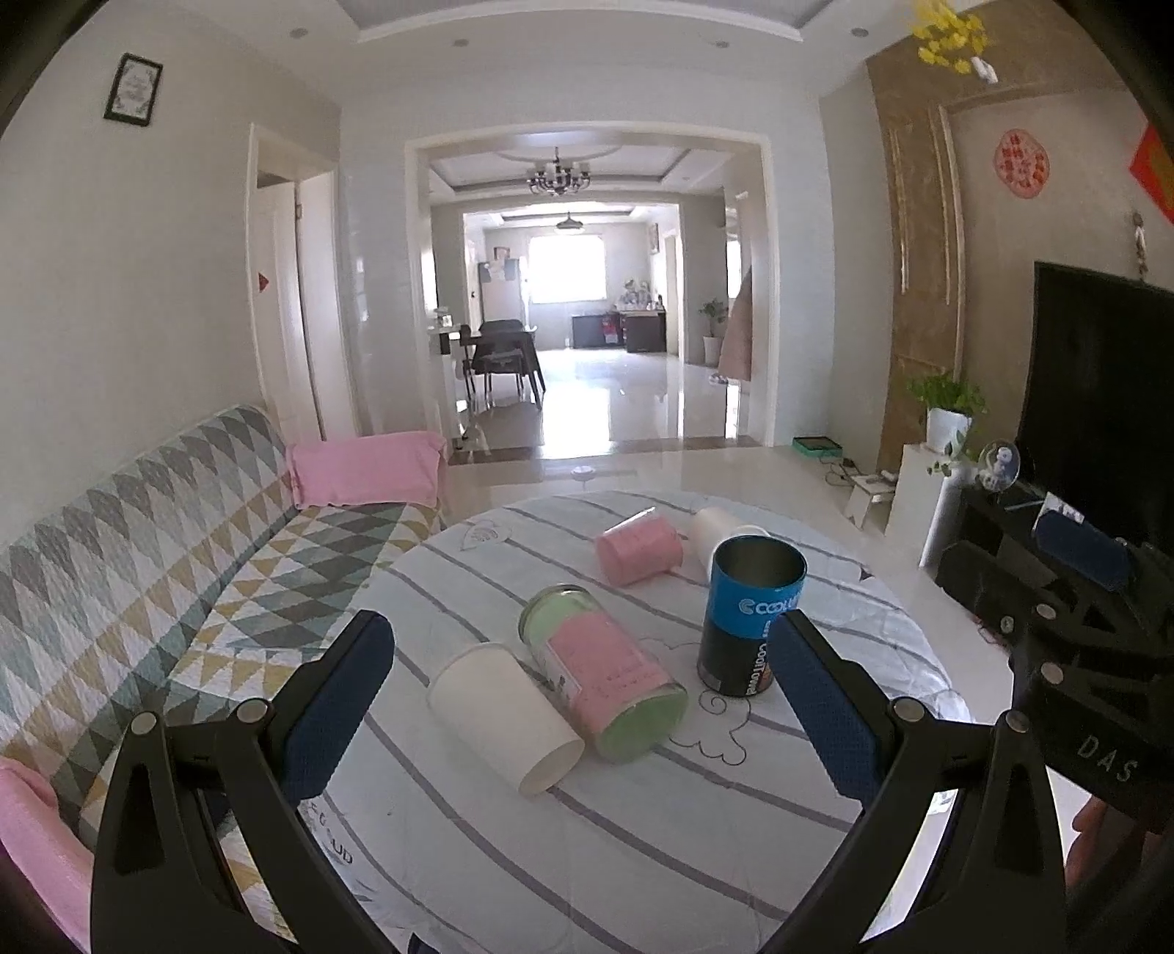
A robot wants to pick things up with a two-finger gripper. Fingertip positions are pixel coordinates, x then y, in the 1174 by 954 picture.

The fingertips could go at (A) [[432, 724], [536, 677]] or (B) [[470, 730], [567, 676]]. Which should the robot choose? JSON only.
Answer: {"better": "A", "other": "finger_hits_object"}

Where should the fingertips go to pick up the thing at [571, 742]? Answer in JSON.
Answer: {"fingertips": [[442, 732], [538, 681]]}

